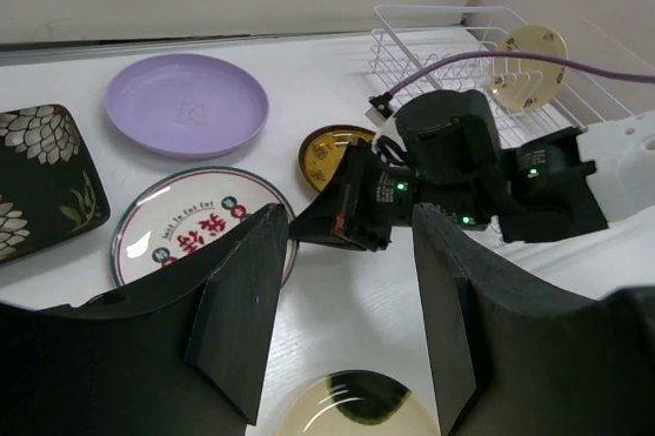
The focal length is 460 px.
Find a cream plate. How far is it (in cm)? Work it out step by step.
Position in the image: (351, 403)
Edges: (294, 403), (422, 403)
Size in the image = 422 - 294 = 128 px
True size ~ 11.5 cm
Depth = focal length * true size / size in the image = 460 * 11.5 / 128 = 41.3 cm
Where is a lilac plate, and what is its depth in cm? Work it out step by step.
Position in the image: (186, 106)
Edges: (105, 95), (268, 115)
Size in the image = sqrt((268 - 105)**2 + (115 - 95)**2) = 164 px
True size ~ 19.7 cm
Depth = focal length * true size / size in the image = 460 * 19.7 / 164 = 55.3 cm
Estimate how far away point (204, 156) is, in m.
0.55
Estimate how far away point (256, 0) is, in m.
0.75
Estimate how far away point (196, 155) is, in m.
0.54
